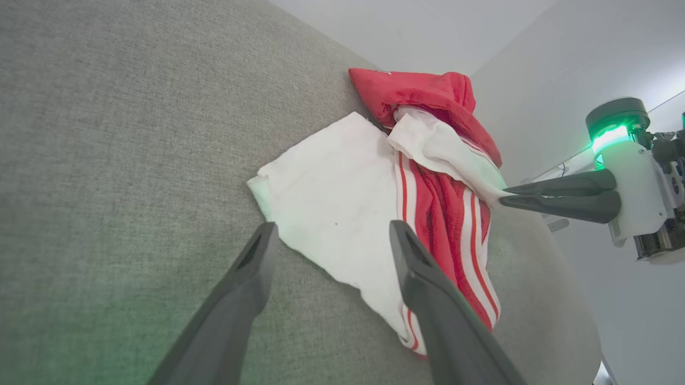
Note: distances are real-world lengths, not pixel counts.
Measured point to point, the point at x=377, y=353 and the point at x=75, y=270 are 13.9 centimeters apart.
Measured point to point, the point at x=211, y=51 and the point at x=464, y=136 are 22.8 centimeters apart.
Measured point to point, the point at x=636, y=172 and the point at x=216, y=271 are 30.2 centimeters apart.
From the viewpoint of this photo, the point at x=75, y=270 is 9.3 centimeters away.
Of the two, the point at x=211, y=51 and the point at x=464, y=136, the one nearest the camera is the point at x=211, y=51.
